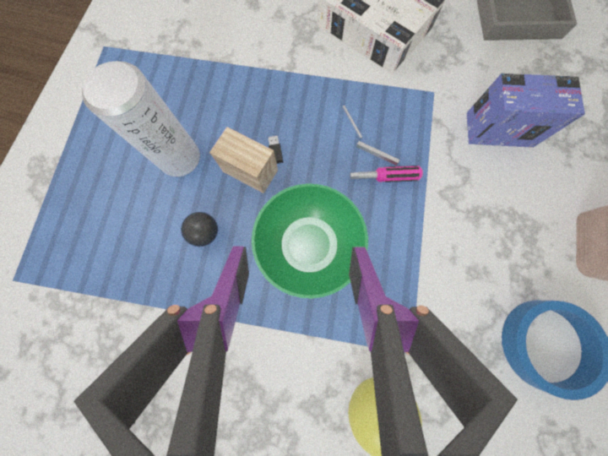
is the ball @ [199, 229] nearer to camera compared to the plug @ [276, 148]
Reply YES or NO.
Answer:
YES
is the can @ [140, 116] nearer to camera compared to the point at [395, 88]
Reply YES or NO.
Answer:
YES
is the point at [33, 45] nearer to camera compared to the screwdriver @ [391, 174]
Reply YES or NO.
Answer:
NO
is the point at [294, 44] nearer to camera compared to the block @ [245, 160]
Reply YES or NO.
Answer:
NO
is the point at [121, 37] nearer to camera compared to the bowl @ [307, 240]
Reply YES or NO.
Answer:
NO
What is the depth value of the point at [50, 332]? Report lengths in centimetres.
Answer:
I'd estimate 32.3 centimetres.
